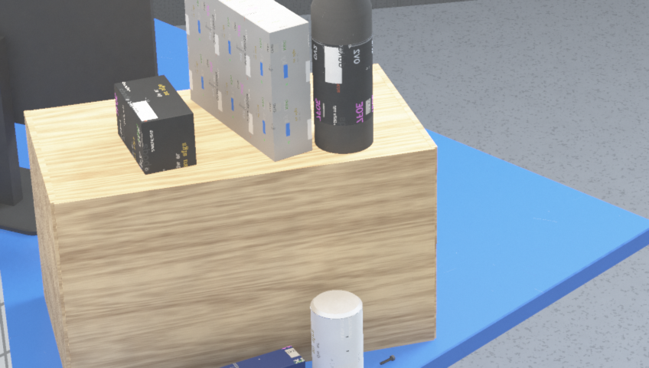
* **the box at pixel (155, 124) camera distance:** 2.30 meters
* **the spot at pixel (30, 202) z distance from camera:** 2.86 meters
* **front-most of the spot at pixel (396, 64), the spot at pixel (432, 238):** The spot at pixel (432, 238)
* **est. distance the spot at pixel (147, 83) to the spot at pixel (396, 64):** 2.83 meters
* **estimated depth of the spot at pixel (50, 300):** 2.52 meters
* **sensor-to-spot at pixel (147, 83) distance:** 2.39 meters
